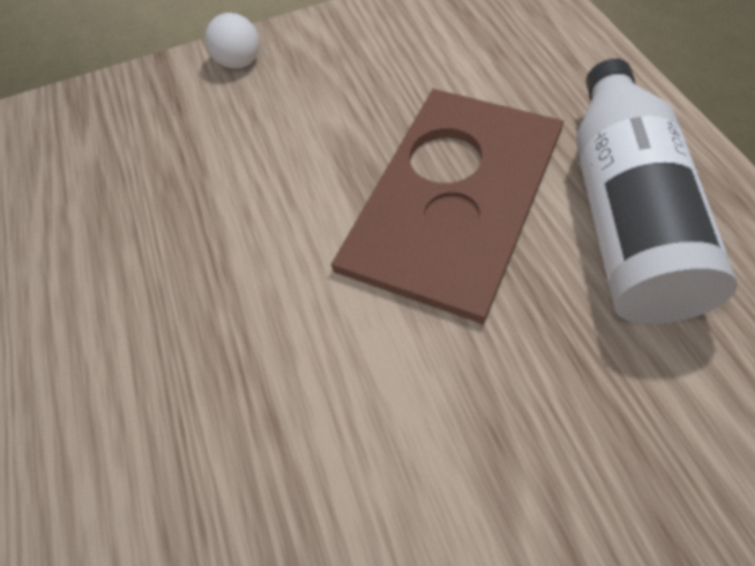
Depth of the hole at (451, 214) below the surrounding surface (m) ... 0.004
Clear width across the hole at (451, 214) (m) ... 0.035
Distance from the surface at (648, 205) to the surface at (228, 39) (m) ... 0.320
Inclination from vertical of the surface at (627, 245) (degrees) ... 37
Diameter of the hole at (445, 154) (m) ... 0.049
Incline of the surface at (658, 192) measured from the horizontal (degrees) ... 10
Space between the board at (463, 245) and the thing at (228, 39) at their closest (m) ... 0.141
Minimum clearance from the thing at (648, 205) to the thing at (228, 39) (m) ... 0.246
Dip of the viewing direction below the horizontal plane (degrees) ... 59
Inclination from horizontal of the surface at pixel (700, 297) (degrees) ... 90
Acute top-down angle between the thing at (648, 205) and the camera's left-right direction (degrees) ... 90
